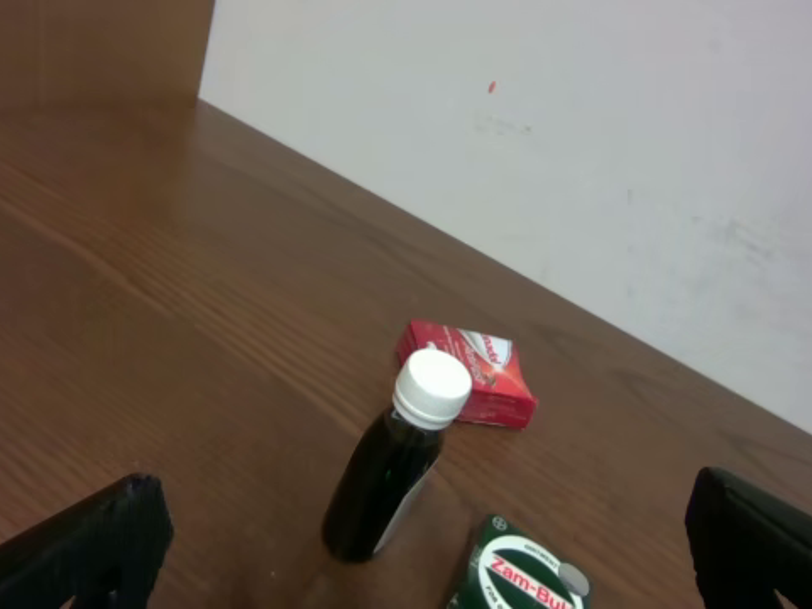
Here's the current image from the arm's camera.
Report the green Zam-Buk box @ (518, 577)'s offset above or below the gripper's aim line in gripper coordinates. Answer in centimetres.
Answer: down 16 centimetres
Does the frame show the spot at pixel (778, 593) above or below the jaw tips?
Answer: below
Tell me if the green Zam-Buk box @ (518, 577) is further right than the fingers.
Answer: yes
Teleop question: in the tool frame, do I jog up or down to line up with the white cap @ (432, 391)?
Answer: down
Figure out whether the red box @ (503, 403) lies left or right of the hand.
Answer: right
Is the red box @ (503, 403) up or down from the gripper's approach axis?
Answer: down
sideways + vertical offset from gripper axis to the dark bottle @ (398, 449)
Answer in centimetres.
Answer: left 1 centimetre and down 8 centimetres
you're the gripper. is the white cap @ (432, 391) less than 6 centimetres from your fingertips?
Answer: no
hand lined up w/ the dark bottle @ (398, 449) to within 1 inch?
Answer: no
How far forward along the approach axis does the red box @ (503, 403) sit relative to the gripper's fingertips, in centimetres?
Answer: roughly 24 centimetres
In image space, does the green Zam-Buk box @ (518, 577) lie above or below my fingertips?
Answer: below
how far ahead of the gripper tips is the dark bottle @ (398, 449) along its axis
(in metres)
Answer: roughly 0.11 metres
